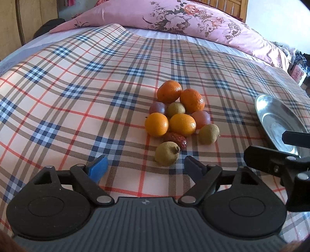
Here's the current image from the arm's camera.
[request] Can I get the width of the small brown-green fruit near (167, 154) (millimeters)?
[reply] 27 mm
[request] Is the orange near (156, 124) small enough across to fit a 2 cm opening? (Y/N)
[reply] N
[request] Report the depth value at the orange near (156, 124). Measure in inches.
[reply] 7.2 in
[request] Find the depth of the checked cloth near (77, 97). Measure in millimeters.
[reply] 231 mm
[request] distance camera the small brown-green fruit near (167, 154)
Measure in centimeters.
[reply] 15.6 cm
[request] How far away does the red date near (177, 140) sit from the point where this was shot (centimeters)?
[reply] 17.8 cm
